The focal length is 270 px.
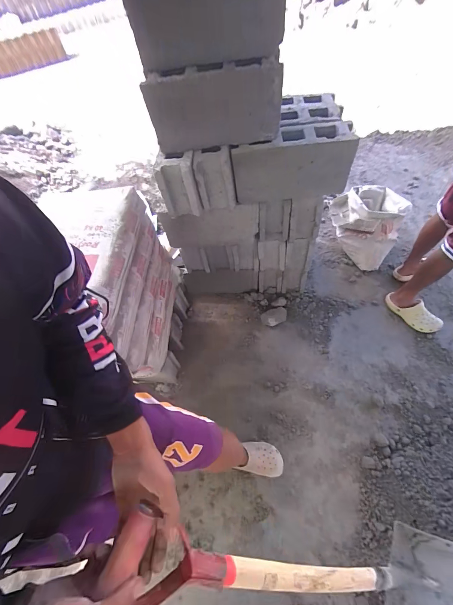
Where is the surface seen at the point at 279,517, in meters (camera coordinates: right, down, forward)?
(0.204, 0.833, 1.055)

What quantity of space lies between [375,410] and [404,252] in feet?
3.641

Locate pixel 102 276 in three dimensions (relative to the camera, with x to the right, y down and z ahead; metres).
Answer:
(-0.347, -0.073, 0.761)

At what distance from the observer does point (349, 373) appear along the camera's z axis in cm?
131.5

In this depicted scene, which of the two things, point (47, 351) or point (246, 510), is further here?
point (246, 510)

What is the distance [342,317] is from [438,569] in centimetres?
99.4

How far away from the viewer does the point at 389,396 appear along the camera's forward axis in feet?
4.110

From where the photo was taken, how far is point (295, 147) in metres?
0.931

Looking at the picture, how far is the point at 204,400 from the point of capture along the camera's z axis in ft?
4.315

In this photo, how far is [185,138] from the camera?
1.073 m

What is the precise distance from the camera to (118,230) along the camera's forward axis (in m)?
0.851

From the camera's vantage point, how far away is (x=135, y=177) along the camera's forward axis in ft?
8.397

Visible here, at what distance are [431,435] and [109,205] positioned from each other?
1.549 meters

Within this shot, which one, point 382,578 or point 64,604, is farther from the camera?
point 382,578

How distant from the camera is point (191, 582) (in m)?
0.365

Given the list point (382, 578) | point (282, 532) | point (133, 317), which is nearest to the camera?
point (382, 578)

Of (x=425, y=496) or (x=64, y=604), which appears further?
(x=425, y=496)

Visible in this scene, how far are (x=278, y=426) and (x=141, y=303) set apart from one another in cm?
81.5

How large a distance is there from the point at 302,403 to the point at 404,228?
58.86 inches

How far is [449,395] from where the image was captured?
124.5 cm

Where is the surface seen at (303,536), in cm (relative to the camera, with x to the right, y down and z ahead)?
(28.9, 88.3, 102.7)

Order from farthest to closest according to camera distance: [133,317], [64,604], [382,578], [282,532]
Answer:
1. [282,532]
2. [133,317]
3. [382,578]
4. [64,604]

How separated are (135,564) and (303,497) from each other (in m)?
0.969
